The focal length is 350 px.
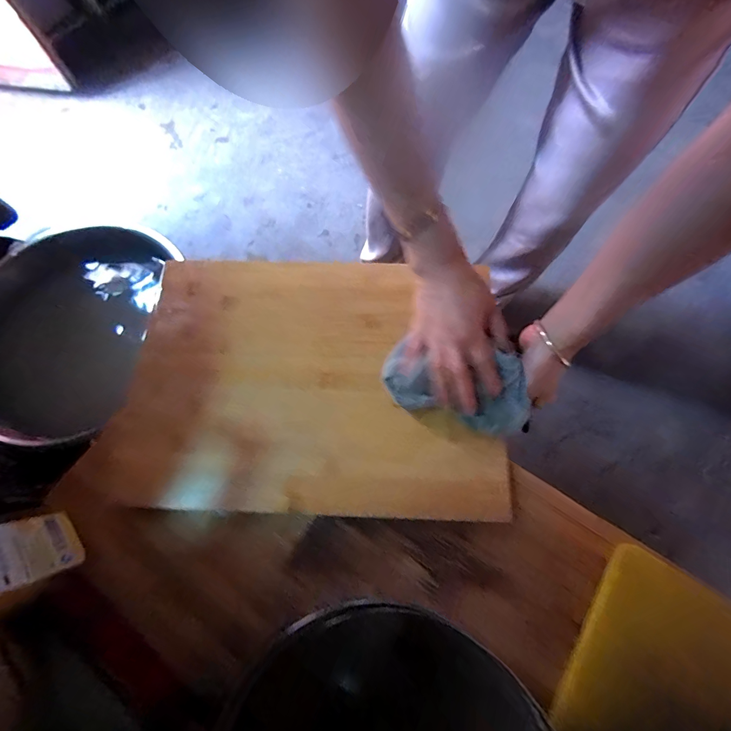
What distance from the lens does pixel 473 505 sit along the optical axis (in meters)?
0.379

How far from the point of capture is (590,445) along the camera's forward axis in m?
0.973

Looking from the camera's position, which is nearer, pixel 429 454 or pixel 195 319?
pixel 429 454

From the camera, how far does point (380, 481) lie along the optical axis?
390 mm

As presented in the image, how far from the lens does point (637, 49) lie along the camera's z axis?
1.218ft

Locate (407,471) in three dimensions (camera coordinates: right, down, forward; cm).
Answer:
(4.7, 11.8, 39.2)

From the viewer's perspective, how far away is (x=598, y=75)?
1.340 feet

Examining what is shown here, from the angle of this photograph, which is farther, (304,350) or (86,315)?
(86,315)

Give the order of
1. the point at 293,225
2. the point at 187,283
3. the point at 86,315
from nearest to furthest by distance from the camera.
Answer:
1. the point at 187,283
2. the point at 86,315
3. the point at 293,225

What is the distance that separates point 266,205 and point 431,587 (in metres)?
1.282

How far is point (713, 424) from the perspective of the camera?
1.009m

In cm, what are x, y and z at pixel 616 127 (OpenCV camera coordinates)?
(31.2, -29.6, 43.7)

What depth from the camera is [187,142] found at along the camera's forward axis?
1.386 m

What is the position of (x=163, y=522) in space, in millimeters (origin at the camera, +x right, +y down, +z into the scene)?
(-243, 188, 422)

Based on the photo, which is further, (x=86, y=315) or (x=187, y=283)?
(x=86, y=315)

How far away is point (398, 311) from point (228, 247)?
3.167ft

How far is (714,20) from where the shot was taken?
342mm

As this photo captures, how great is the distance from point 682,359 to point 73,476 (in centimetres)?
149.9

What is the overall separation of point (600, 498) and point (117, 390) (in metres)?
1.198

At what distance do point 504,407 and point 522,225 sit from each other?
0.379m

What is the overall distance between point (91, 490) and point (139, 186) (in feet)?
5.513

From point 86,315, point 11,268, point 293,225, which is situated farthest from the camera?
point 293,225

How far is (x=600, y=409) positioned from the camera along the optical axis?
1049mm
